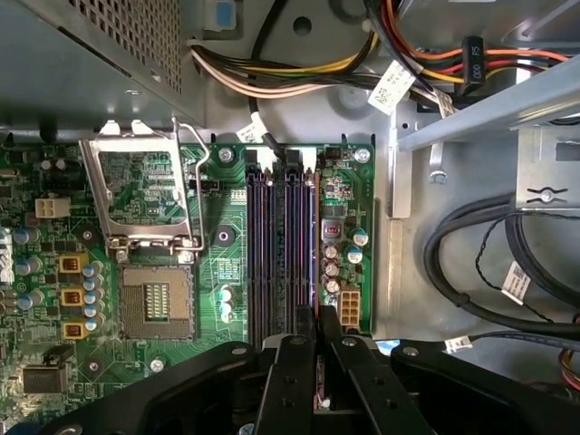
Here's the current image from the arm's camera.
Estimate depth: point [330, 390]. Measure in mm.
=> The camera is 119 mm from point [330, 390].
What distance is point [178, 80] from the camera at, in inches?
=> Its depth is about 6.0 in.
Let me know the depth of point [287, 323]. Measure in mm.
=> I'd estimate 192 mm.
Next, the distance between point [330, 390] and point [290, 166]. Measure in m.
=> Roughly 0.102 m.
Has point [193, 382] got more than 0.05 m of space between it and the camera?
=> yep
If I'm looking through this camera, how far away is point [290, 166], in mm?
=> It's 176 mm away.
